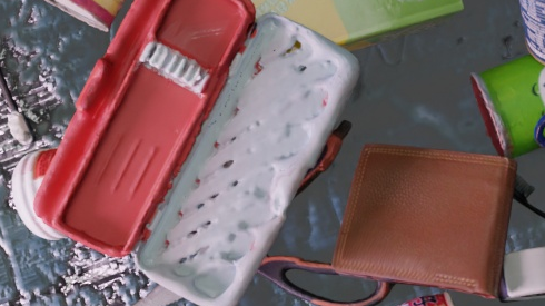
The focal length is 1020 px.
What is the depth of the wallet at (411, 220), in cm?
72.6
